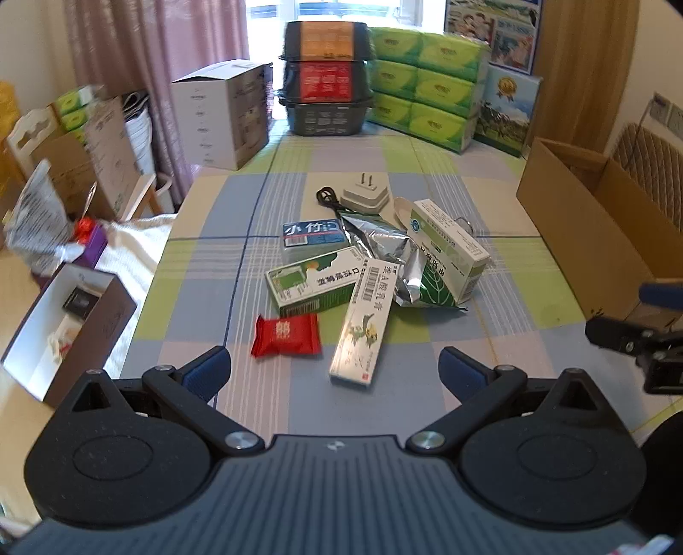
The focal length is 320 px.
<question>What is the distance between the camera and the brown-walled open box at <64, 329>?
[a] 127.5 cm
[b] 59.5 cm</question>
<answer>b</answer>
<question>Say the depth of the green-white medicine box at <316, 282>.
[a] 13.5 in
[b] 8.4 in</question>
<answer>a</answer>
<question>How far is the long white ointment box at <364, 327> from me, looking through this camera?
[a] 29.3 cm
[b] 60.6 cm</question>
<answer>a</answer>
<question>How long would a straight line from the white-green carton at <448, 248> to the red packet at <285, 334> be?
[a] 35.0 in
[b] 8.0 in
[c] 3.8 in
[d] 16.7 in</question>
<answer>b</answer>
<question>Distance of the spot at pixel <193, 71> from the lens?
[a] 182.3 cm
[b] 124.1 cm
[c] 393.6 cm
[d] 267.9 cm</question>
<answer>b</answer>
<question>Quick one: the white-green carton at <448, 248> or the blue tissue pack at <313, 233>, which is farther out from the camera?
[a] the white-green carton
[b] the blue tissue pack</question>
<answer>b</answer>
